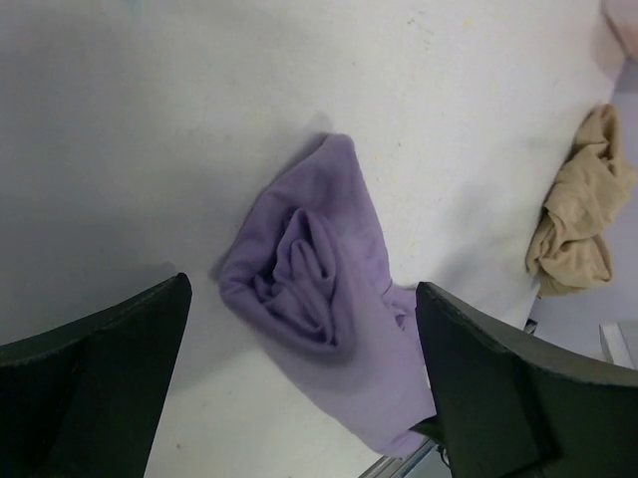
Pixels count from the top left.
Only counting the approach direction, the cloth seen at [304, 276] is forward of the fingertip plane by 2.4 cm.
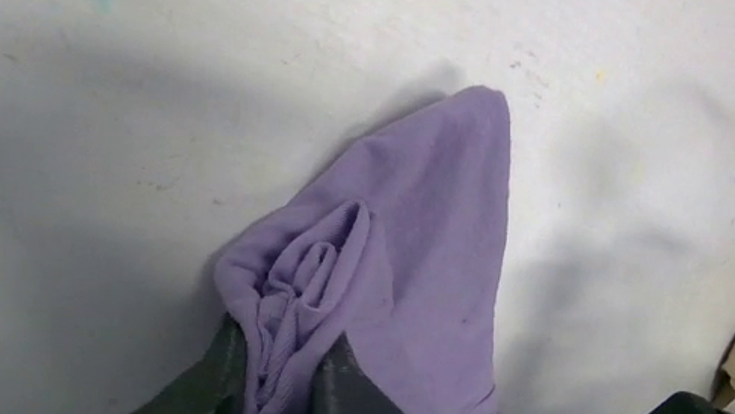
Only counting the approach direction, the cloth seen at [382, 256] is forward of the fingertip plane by 2.9 cm.
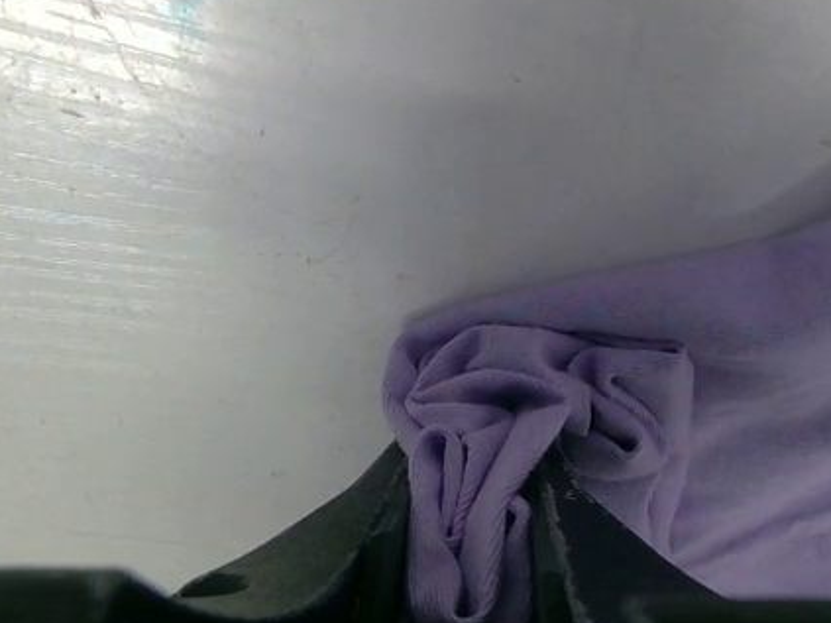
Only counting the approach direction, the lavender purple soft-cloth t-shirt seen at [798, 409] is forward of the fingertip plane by 1.2 cm.
